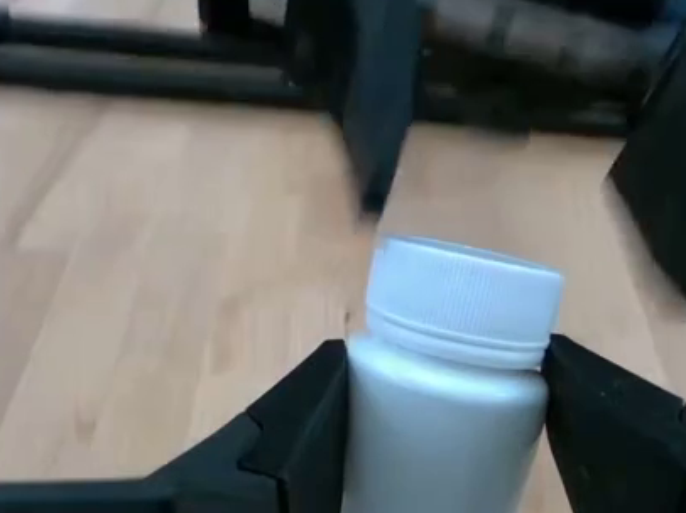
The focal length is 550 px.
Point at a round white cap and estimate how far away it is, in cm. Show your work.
Location: (463, 302)
Edge pixels: (369, 285), (555, 322)
Size in the image = √((555 − 369)² + (322 − 285)²) = 190 px
Real size ≈ 3.2 cm
Distance = focal length × real size / size in the image = 550 × 3.2 / 190 = 9.3 cm
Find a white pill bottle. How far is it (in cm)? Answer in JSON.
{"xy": [448, 392], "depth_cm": 8.4}
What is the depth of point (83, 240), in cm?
34.9
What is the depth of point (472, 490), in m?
0.09
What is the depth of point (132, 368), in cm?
30.2
